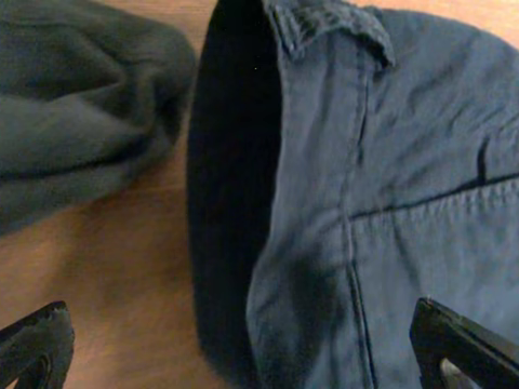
<question>Quick sanity check: is the dark garment near column 44, row 82 closer than 7.7 cm to the end effector tips?
Options: No | Yes</question>
<answer>No</answer>
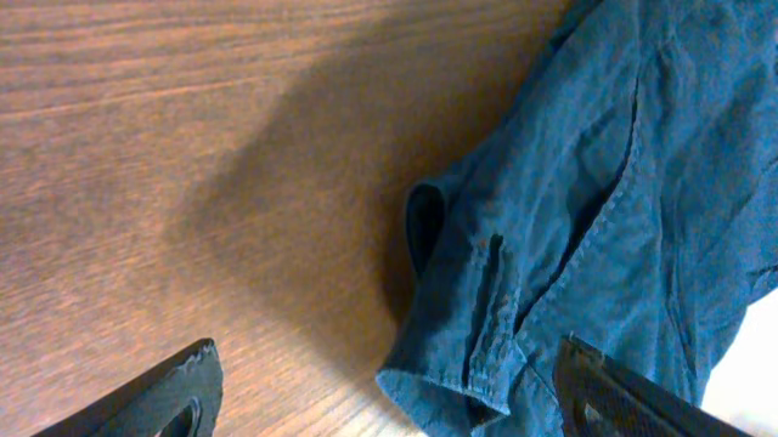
<question>Quick sanity check: is the navy cloth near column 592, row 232 closer than 6.3 cm to the end effector tips?
Options: Yes | No</question>
<answer>No</answer>
